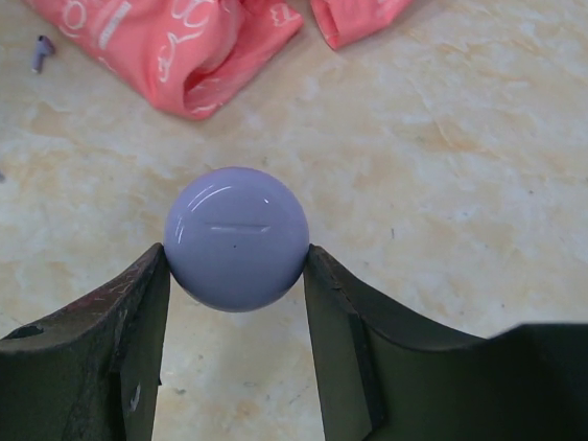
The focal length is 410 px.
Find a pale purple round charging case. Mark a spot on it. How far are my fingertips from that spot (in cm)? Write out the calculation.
Where the fingertips would meet: at (243, 253), depth ≈ 14.9 cm
Pale purple round charging case: at (236, 238), depth ≈ 12.9 cm
Forward = object depth - fingertip depth = 12.9 - 14.9 = -2.0 cm
Right of the fingertips ≈ -0.2 cm
Down from the fingertips ≈ -0.7 cm
Distance = √(forward² + right² + down²) = √((-2.0)² + (-0.2)² + (-0.7)²) = 2.1 cm
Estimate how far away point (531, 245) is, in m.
0.28
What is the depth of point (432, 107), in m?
0.33
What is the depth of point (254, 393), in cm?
24.9
